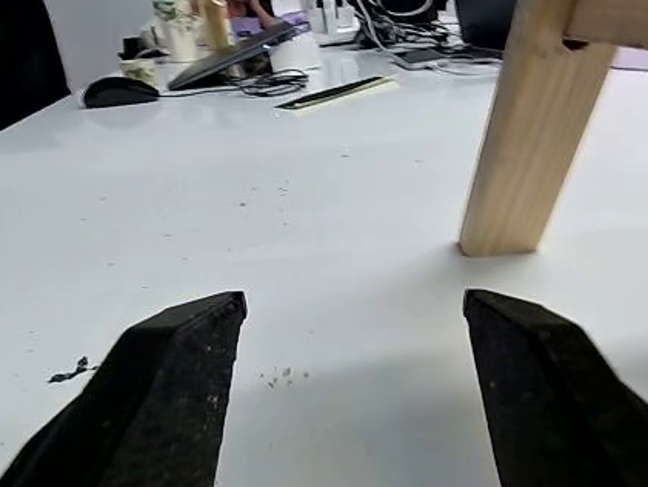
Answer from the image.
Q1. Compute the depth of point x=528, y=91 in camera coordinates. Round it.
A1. 20 cm

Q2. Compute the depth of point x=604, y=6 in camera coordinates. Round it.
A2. 16 cm

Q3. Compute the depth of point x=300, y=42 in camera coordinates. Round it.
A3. 87 cm

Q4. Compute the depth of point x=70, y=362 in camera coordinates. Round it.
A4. 19 cm

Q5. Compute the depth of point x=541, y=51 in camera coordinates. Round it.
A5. 19 cm

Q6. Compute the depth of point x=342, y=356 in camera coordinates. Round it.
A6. 18 cm

